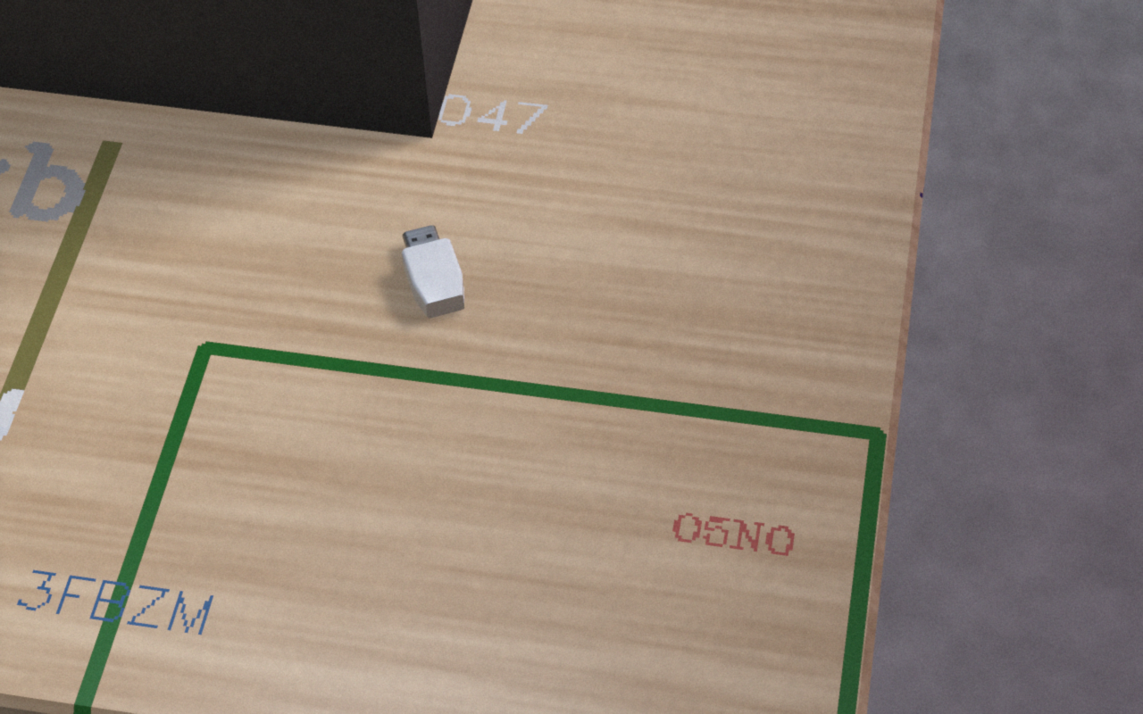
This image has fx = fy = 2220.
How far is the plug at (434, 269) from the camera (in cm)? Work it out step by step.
Physical span ≈ 1.2 cm
Edges: (408, 279), (457, 262)
Apparent span = √((457 − 408)² + (279 − 262)²) = 52 px
Depth = focal length × physical span / apparent span = 2220 × 1.2 / 52 = 51.2 cm
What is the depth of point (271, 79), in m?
0.55
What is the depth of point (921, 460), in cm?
143.2
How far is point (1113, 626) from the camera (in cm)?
135.6
